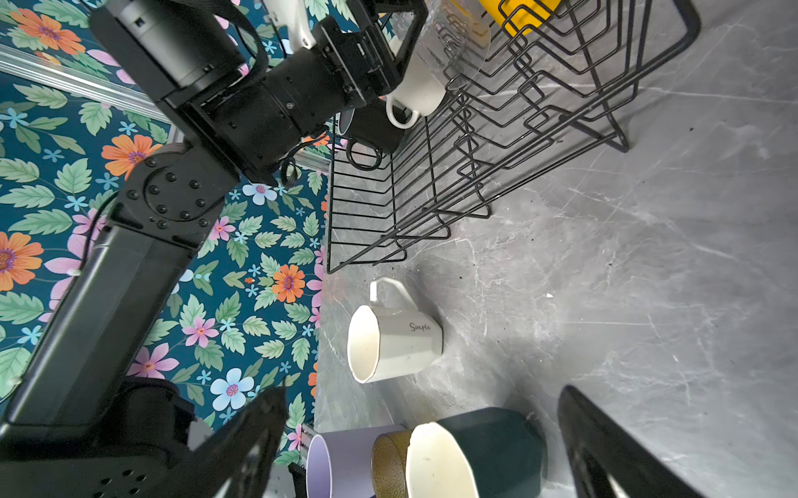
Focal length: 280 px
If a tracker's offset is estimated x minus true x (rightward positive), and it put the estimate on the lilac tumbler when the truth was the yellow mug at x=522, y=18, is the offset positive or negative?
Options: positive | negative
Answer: negative
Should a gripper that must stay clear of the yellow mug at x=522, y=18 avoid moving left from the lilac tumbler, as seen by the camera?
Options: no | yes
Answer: no
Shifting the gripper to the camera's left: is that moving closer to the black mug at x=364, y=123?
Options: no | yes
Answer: yes
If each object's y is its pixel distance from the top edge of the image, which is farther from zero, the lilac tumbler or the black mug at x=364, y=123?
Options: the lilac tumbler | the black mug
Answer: the lilac tumbler
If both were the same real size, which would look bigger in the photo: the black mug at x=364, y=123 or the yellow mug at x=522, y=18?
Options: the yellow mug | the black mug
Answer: the yellow mug
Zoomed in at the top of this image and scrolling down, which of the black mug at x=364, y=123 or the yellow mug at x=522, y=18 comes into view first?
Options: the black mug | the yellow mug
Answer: the yellow mug
